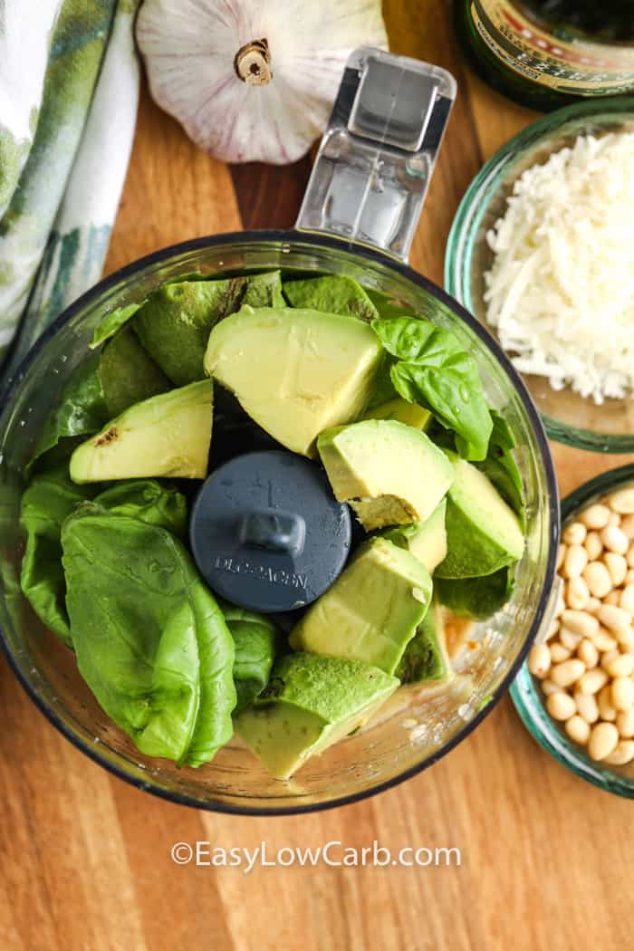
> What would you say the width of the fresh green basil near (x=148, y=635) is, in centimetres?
~3.4 cm
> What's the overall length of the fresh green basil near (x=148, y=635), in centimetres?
~6.5 cm
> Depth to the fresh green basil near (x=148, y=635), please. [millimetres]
~332 mm
